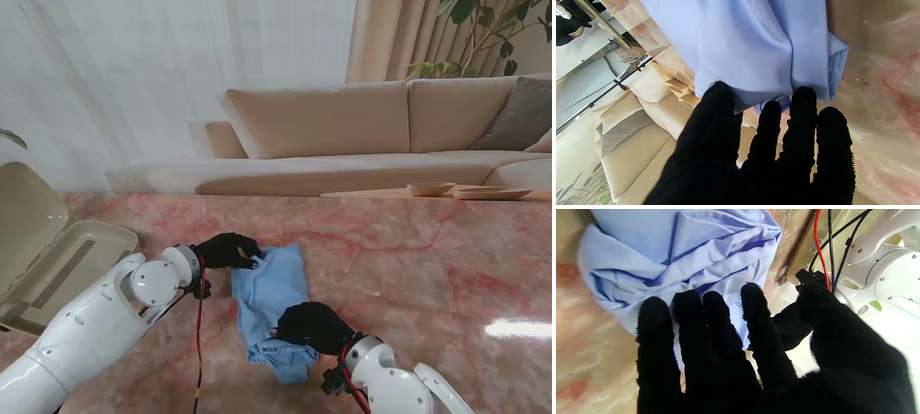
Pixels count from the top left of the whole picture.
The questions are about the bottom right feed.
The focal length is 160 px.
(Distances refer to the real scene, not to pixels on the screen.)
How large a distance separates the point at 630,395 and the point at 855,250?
1.334ft

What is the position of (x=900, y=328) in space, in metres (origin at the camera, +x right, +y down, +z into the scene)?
(0.817, 0.088, 0.772)

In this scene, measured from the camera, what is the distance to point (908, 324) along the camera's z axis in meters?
0.80

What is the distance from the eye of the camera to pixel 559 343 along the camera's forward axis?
0.10 m

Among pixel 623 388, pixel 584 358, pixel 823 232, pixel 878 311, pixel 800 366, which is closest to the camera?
pixel 584 358

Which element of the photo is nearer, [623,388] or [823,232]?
[623,388]

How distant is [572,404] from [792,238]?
0.49 metres

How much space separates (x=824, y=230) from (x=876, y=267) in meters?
0.21

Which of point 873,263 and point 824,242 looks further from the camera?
point 824,242

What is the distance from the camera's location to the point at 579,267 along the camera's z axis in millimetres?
84

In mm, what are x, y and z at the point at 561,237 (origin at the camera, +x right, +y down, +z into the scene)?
(-92, -38, 78)

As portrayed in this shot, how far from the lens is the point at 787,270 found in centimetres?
51.4

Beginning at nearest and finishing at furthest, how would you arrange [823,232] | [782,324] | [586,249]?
[586,249] < [782,324] < [823,232]

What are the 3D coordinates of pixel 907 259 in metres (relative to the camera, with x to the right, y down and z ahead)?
(0.234, -0.071, 0.211)

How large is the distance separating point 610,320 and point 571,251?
6.0 cm

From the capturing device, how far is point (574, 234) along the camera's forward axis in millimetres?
82

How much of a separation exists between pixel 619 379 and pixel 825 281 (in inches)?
13.20

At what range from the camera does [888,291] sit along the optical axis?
23.8cm

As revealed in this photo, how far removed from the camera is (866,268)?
244 millimetres

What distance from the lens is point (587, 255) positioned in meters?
0.08

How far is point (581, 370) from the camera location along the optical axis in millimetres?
128

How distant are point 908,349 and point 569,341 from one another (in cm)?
107.6

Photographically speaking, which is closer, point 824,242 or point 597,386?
point 597,386
